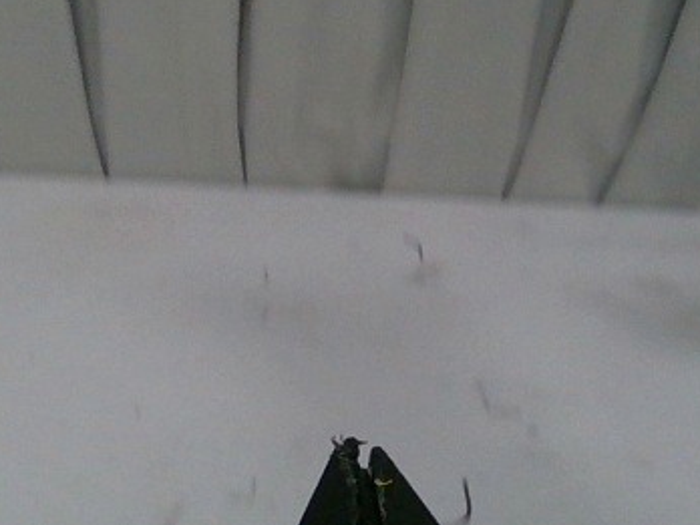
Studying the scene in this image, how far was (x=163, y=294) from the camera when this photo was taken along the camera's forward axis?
0.55 metres

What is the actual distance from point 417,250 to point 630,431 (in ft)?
0.71

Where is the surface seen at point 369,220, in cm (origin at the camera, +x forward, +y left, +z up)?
(66.2, -1.4, 3.4)

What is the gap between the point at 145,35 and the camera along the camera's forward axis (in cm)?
58.7

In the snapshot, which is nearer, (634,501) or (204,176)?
(634,501)

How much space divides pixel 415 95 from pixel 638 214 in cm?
23.2

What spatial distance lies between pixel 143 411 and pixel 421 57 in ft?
1.09

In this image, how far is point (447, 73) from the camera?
2.023ft

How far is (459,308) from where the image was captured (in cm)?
56.6

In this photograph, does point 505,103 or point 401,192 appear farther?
point 401,192

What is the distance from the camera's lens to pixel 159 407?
1.478 ft

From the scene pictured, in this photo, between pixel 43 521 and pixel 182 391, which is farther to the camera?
pixel 182 391

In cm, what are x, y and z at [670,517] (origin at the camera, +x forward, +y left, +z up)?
(42.1, -16.3, -13.0)

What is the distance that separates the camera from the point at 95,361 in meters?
0.48

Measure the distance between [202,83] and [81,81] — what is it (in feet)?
0.31

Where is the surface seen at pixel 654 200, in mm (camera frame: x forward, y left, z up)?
(709, -257, 53)

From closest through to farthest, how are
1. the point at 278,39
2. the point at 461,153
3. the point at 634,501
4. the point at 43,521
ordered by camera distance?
the point at 43,521
the point at 634,501
the point at 278,39
the point at 461,153

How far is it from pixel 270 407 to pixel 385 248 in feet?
0.67

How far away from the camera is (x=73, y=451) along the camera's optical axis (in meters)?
0.41

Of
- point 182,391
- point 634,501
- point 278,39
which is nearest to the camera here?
point 634,501

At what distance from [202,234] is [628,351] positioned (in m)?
0.32

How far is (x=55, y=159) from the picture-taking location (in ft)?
2.17

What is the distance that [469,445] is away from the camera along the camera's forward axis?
45.1 centimetres
